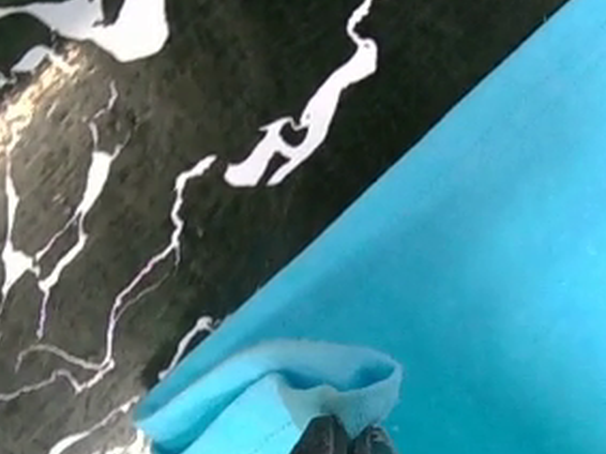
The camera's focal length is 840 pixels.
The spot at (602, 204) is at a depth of 23.5 cm.
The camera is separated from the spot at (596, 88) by 23.1 cm.
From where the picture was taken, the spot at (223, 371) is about 21.1 cm away.
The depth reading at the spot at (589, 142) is 23.3 cm.
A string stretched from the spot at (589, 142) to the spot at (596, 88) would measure 1.4 cm.
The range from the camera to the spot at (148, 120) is 22.5 cm.
